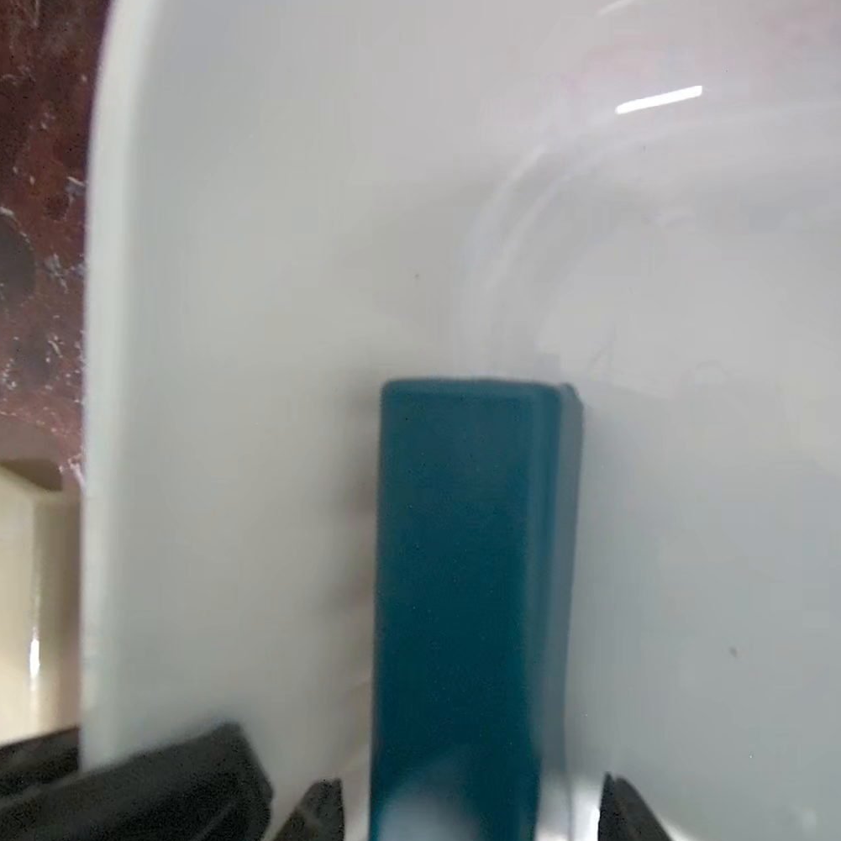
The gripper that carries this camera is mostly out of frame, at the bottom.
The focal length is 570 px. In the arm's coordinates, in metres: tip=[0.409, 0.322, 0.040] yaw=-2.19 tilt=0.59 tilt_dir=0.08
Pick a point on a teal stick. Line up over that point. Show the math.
Teal stick: at (466, 558)
Spot straight below the gripper: (469, 812)
Offset right in the picture: about 0.006 m
Offset up in the picture: about 0.042 m
Picture right, in the arm's axes = (cos(yaw), sin(yaw)) = (cos(-2.19), sin(-2.19)) = (-0.580, -0.814)
Picture up, in the arm's axes = (-sin(yaw), cos(yaw)) = (0.814, -0.580)
Move = offset right * picture right + offset up * picture up = 0.006 * (-0.580, -0.814) + 0.042 * (0.814, -0.580) = (0.031, -0.029) m
Goal = tip + move = (0.409, 0.322) + (0.031, -0.029) = (0.440, 0.293) m
Distance to move = sqrt(0.031^2 + (-0.029)^2) = 0.042 m
Lined up already (within 0.02 m)? 0.042 >= 0.02, so no
